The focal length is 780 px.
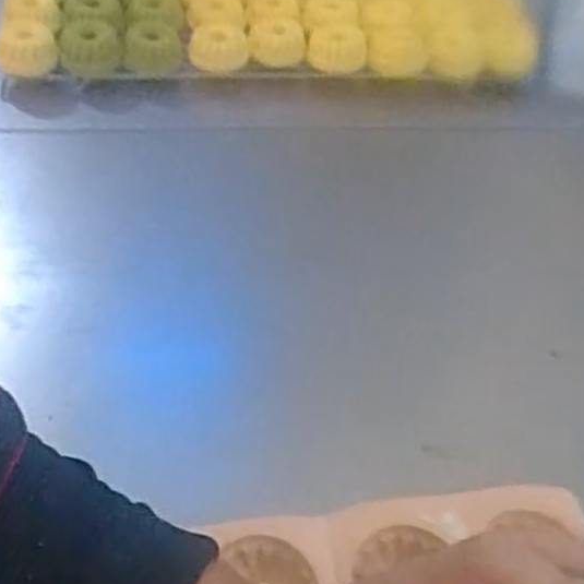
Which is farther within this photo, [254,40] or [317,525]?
[254,40]

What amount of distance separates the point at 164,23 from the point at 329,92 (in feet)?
0.59

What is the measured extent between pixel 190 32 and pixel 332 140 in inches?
7.19

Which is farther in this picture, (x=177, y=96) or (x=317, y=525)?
(x=177, y=96)

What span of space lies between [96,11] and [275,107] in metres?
0.20

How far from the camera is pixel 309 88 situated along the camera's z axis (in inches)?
31.12

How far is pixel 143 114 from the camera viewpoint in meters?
0.76

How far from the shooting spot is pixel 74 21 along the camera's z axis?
0.75m

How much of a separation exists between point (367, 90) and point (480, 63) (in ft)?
0.41

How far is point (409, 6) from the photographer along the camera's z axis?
816mm

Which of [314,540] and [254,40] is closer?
[314,540]

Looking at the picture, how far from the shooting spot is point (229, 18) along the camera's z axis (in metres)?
0.78

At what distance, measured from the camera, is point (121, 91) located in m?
0.77

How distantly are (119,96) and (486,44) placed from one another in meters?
0.38

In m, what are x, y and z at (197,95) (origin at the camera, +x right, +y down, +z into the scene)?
(-0.097, -0.201, 0.784)

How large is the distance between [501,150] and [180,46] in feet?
1.11

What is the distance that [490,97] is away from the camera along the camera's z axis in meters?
0.78

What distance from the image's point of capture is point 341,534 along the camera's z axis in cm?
48.5

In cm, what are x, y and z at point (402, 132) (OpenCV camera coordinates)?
(11.1, -16.2, 78.5)

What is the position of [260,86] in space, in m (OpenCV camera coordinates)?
(-0.033, -0.211, 0.789)

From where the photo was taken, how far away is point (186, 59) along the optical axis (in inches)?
30.64
